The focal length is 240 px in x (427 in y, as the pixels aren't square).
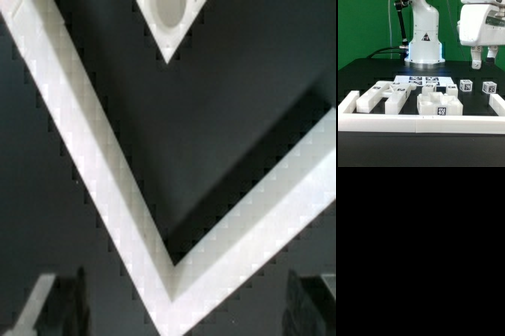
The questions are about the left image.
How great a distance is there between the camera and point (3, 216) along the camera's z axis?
0.23 meters

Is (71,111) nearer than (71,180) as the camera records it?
Yes

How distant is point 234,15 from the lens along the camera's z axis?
177 millimetres

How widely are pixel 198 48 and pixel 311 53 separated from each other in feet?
0.28

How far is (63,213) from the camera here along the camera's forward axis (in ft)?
0.73

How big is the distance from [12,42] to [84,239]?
0.368 feet

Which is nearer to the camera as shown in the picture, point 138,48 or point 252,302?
point 138,48

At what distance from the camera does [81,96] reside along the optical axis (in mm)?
176

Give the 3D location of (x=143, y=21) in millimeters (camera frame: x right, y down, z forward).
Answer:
(-21, -62, 183)

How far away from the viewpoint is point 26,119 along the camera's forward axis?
20.7 cm

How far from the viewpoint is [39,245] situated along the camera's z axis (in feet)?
0.76

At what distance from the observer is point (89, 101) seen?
0.18 meters

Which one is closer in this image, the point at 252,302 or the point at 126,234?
the point at 126,234

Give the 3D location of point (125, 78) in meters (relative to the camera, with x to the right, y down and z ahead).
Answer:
(-0.037, -0.040, 0.193)

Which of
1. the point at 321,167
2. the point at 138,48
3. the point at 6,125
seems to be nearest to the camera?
the point at 321,167

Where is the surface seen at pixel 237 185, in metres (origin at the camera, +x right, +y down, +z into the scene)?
(0.058, 0.010, 0.203)

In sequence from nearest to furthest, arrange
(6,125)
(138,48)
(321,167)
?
(321,167), (138,48), (6,125)

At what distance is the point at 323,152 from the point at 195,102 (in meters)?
0.09

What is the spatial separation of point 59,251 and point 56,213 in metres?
0.02

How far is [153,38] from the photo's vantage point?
18.5 centimetres

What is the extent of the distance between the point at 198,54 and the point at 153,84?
0.125 ft

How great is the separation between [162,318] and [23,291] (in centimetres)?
15.1

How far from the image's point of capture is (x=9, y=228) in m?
0.23
